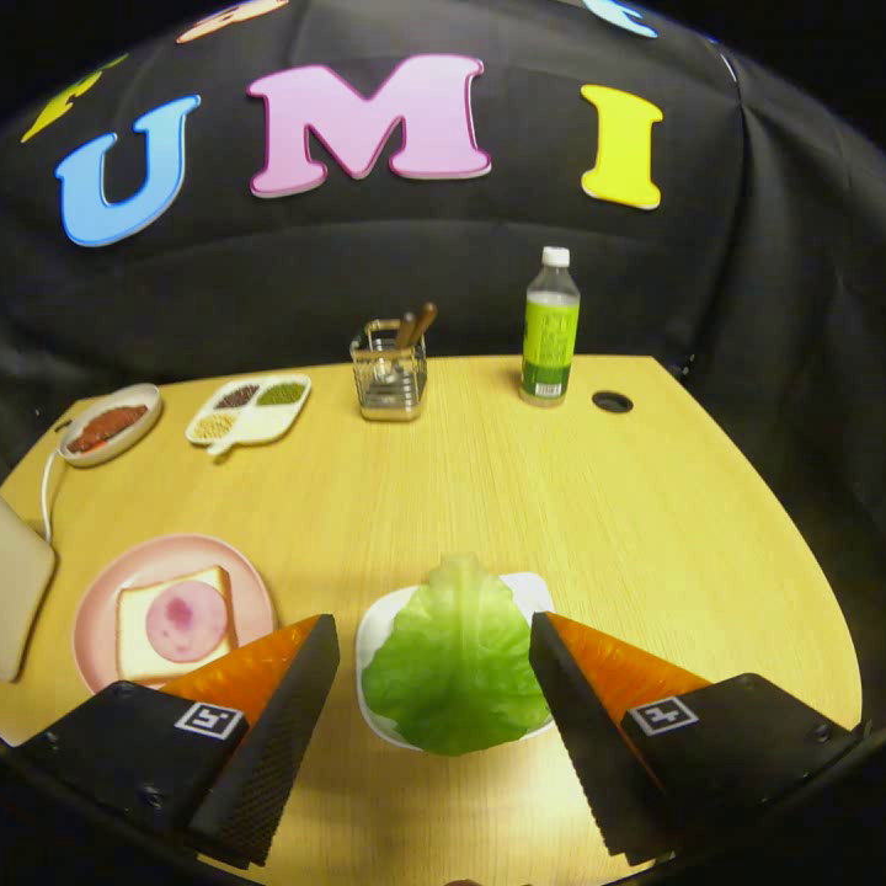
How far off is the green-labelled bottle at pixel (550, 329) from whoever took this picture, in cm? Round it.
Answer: 41 centimetres
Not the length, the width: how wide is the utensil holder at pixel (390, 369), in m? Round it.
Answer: 0.08 metres
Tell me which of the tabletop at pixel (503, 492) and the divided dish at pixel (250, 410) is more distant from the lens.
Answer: the divided dish
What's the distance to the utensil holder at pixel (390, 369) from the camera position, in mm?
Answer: 444 millimetres
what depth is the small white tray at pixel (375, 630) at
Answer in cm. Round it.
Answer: 26 centimetres
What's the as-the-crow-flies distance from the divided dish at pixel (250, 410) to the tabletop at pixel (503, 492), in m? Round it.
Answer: 0.36 metres
